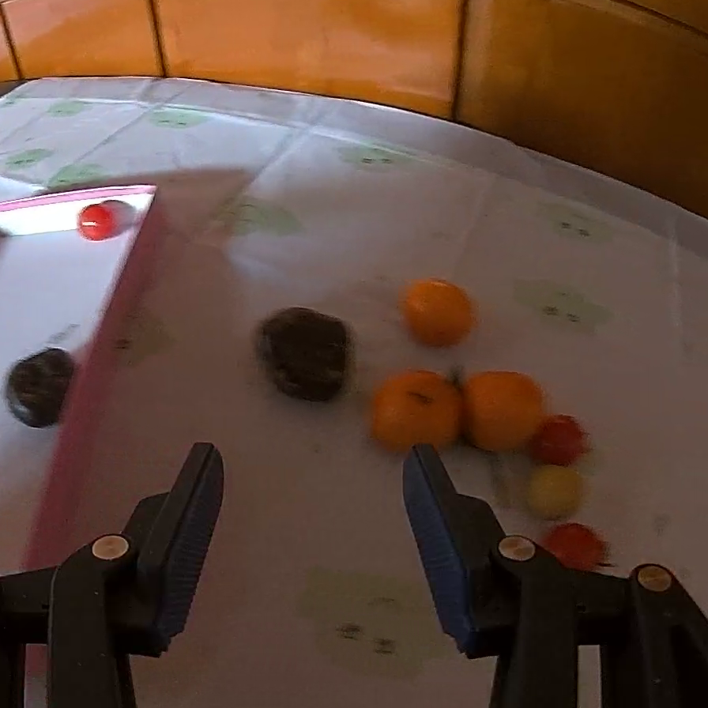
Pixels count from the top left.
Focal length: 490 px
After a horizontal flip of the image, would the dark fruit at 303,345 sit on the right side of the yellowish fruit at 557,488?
yes
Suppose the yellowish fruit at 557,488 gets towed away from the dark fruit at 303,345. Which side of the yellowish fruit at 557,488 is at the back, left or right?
left
